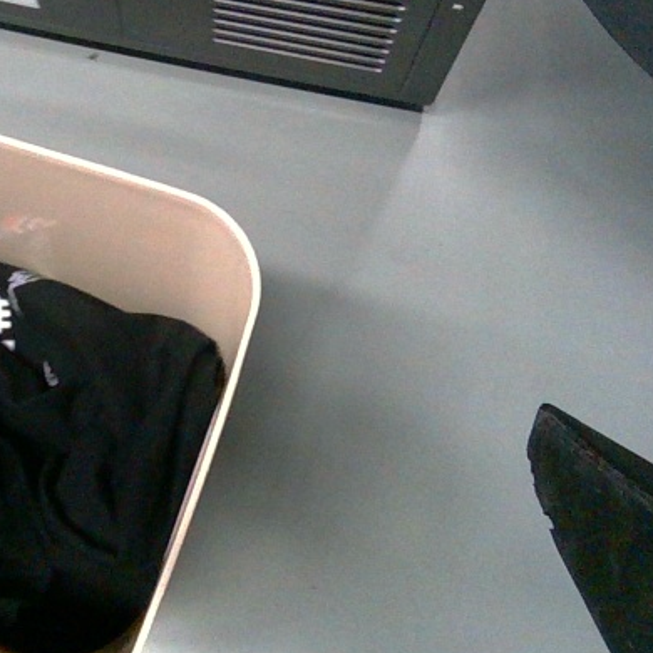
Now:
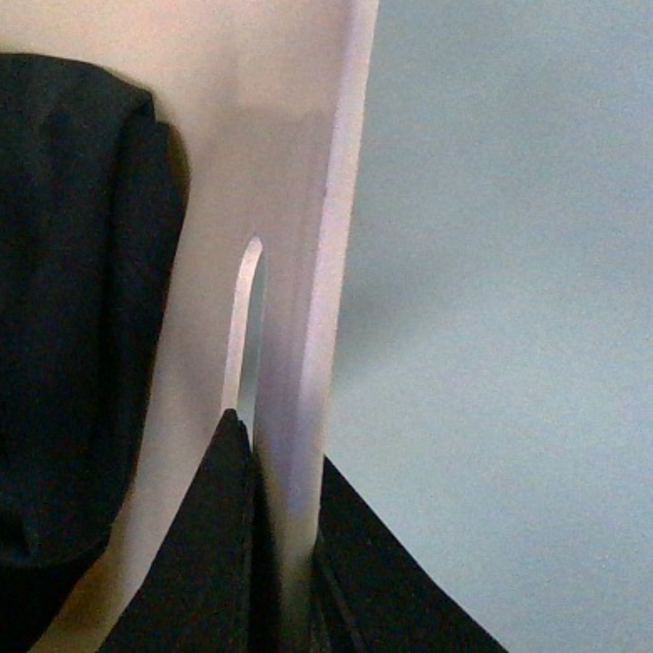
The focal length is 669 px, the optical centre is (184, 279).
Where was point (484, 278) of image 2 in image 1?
[452, 452]
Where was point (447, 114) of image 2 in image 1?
[432, 334]
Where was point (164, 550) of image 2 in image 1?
on the gripper
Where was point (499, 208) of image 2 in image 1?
[467, 403]
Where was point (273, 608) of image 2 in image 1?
on the gripper
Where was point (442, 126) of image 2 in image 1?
[427, 342]
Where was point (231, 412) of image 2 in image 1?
on the gripper
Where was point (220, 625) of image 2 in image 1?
on the gripper
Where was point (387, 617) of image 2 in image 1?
on the gripper
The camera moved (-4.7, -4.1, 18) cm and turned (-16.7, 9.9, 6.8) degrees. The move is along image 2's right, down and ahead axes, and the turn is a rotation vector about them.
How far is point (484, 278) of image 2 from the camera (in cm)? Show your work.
Match in image 1: (452, 452)
Lens distortion: small
Without the rotation = (452, 452) rotated by (16.7, -9.9, -6.8) degrees = (326, 226)
Shift in x = 326 − 484 = -158 px
Pixels from centre = 326 − 184 = 142 px
Depth = (focal length × move right − pixels from centre × move ahead) ÷ shift = (669 × (-4.7) − 142 × 18) ÷ (-158) = (-3144.3 − 2556) ÷ (-158) = -5700.3 ÷ (-158) = 36.1 cm
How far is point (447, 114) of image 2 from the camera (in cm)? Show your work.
Match in image 1: (432, 334)
Lens distortion: small
Without the rotation = (432, 334) rotated by (16.7, -9.9, -6.8) degrees = (304, 116)
Shift in x = 304 − 447 = -143 px
Pixels from centre = 304 − 184 = 120 px
Depth = (focal length × move right − pixels from centre × move ahead) ÷ shift = (669 × (-4.7) − 120 × 18) ÷ (-143) = (-3144.3 − 2160) ÷ (-143) = -5304.3 ÷ (-143) = 37.1 cm
